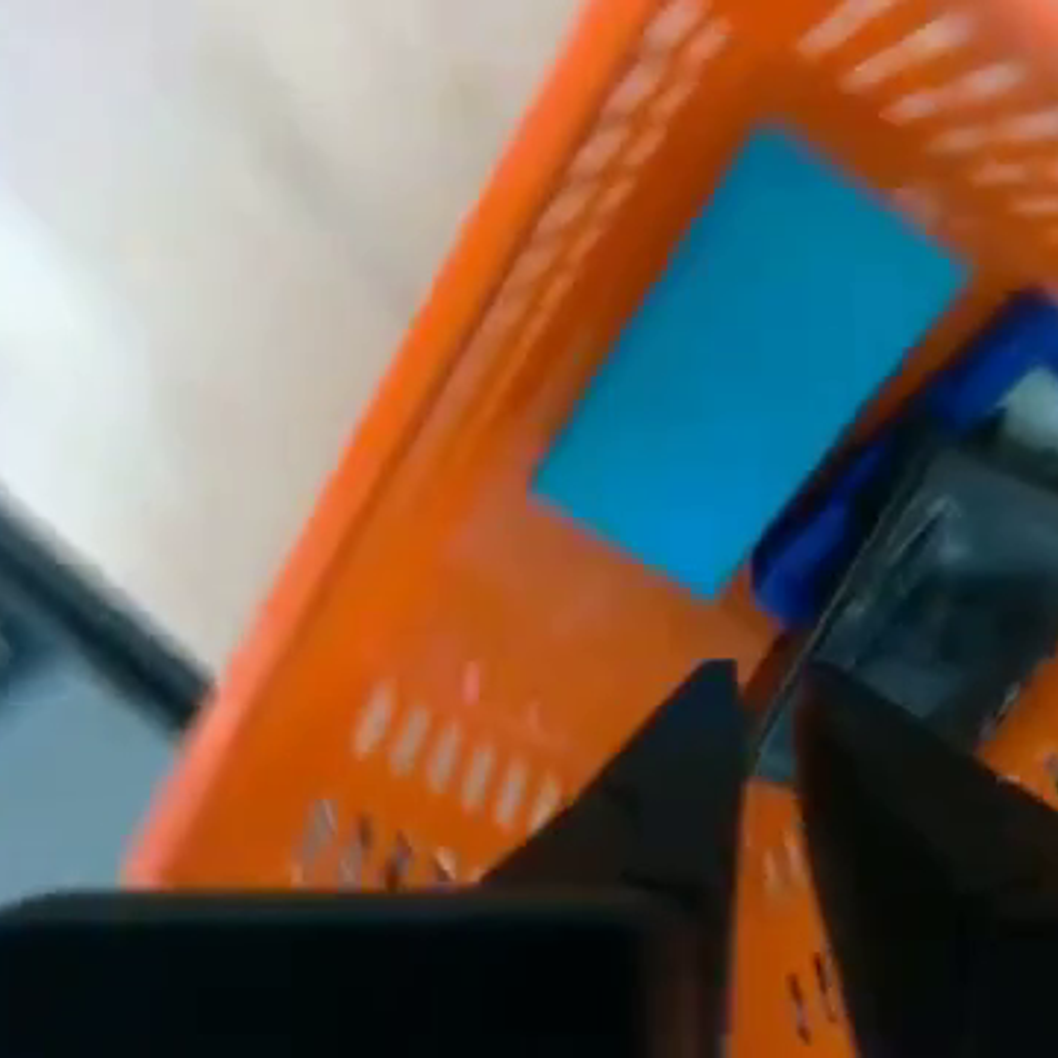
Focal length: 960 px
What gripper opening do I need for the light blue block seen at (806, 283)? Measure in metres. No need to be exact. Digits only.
0.03

